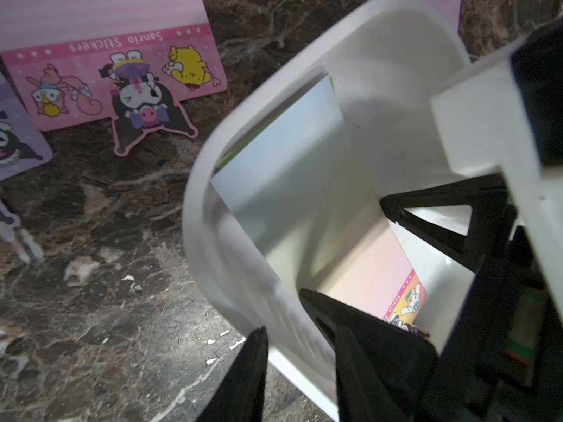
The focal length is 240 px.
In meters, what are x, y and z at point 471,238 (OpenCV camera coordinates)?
(0.105, 0.014, 0.124)

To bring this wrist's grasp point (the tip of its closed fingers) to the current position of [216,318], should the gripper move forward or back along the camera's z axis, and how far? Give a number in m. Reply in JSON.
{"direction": "forward", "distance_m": 0.065}

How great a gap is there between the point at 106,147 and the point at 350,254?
0.16 m

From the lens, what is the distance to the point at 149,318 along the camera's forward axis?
0.15 meters

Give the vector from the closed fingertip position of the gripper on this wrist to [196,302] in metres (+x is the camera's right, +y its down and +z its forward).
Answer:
(-0.060, 0.007, 0.059)

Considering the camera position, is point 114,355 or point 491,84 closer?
point 491,84

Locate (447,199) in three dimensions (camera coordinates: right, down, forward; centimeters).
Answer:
(9.5, -0.6, 12.9)

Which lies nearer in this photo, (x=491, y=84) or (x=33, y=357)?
(x=491, y=84)

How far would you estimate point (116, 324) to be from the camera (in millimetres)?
144

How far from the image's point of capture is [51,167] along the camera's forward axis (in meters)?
0.12

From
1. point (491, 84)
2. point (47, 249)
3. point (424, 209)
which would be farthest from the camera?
point (424, 209)

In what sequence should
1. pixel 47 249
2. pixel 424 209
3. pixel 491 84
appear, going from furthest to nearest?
pixel 424 209
pixel 47 249
pixel 491 84

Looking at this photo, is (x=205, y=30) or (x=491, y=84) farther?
(x=205, y=30)

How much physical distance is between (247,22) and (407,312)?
0.23 m

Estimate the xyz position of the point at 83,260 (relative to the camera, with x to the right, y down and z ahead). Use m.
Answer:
(-0.105, 0.025, 0.134)

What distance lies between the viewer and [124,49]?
4.95 inches

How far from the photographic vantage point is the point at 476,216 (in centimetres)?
11.9

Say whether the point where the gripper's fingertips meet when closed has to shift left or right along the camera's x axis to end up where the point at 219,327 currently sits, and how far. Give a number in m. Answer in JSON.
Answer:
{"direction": "left", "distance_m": 0.047}

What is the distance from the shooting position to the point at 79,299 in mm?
136

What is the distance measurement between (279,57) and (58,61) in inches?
4.44

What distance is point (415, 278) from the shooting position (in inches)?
7.75

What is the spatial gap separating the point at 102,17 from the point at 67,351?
165 millimetres

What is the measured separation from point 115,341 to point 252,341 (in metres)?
0.11

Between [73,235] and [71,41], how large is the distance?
90mm

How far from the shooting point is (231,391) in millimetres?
66

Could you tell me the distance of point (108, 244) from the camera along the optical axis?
137 mm

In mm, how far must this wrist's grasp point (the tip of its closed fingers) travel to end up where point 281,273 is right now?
56
